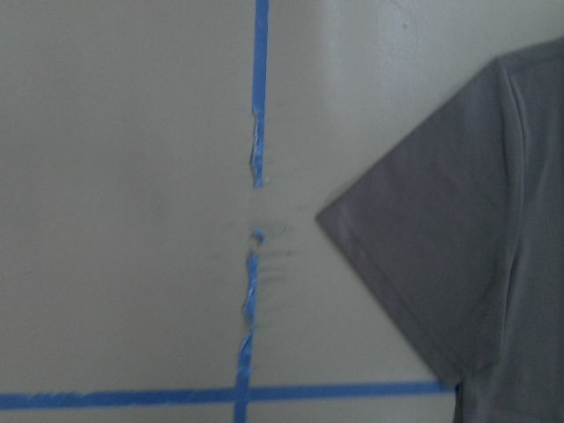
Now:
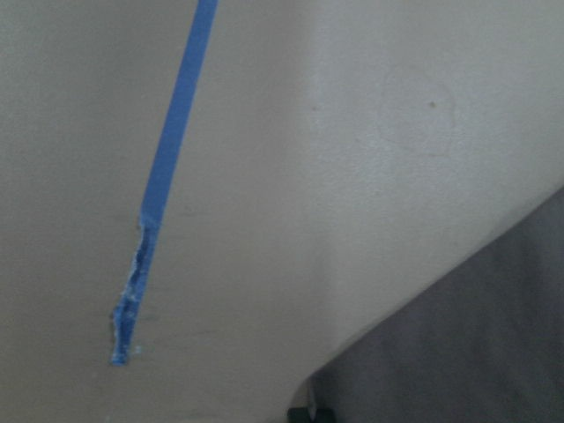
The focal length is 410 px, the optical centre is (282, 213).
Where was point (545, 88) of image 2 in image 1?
[469, 10]
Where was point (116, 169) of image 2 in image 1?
[230, 82]
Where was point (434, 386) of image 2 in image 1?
[413, 185]
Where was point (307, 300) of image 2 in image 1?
[346, 148]
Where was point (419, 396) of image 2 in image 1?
[406, 190]
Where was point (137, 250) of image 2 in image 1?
[253, 129]
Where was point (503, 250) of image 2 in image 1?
[446, 112]
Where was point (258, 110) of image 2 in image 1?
[304, 37]
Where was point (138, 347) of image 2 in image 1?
[264, 179]
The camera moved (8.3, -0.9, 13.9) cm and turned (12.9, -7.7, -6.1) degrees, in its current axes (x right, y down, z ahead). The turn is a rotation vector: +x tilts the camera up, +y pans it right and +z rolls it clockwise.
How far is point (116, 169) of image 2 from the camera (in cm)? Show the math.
In image 1: (230, 82)
Lens distortion: small
With the camera's turn undone = (230, 82) rotated by (-12.9, 7.7, 6.1) degrees = (295, 177)
Disparity in x = 295 - 116 = 179 px
Pixels from centre = 295 - 282 = 13 px
Depth = (focal length * move right - pixels from centre * move ahead) / disparity = (410 * 8.3 - 13 * 13.9) / 179 = (3403 - 180.7) / 179 = 3222.3 / 179 = 18.0 cm
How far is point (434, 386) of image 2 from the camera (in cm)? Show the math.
In image 1: (413, 185)
Lens distortion: small
With the camera's turn undone = (413, 185) rotated by (-12.9, 7.7, 6.1) degrees = (477, 297)
Disparity in y = 297 - 386 = -89 px
Pixels from centre = 297 - 213 = 84 px
Depth = (focal length * move down - pixels from centre * move ahead) / disparity = (410 * (-0.9) - 84 * 13.9) / (-89) = (-369 - 1167.6) / (-89) = -1536.6 / (-89) = 17.3 cm
